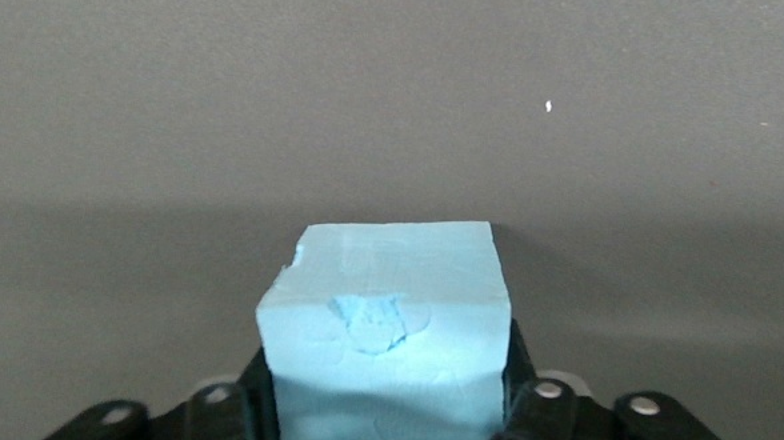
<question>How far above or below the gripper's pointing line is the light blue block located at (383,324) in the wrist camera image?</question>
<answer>2.8 centimeters up</answer>
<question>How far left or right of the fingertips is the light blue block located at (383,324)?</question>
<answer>0.1 centimeters to the left</answer>
